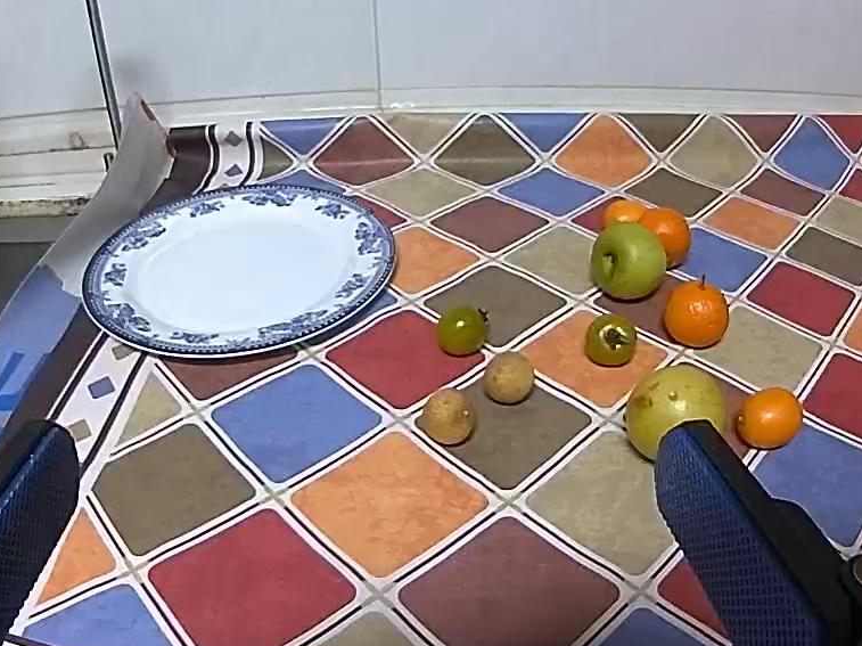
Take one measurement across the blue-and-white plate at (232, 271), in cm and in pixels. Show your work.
Real size ≈ 21.9 cm
Opposite edges: (83, 298), (394, 245)
Size in the image = sqrt((394 - 83)^2 + (298 - 245)^2) = 315 px
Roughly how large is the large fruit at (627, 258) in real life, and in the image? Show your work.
Real size ≈ 4.9 cm
Opposite edges: (627, 222), (627, 300)
Size in the image = 300 - 222 = 78 px
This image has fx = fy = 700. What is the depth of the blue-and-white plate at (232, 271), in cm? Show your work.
Distance = focal length * real size / size in the image = 700 * 21.9 / 315 = 48.7 cm
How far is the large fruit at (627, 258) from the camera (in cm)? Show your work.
Distance = focal length * real size / size in the image = 700 * 4.9 / 78 = 44.0 cm
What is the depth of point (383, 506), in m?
0.30
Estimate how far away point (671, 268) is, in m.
0.46
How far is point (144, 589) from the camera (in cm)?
26.4
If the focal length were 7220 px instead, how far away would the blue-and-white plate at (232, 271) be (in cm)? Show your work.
Distance = focal length * real size / size in the image = 7220 * 21.9 / 315 = 502.0 cm
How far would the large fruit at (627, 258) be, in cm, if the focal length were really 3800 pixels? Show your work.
Distance = focal length * real size / size in the image = 3800 * 4.9 / 78 = 238.7 cm
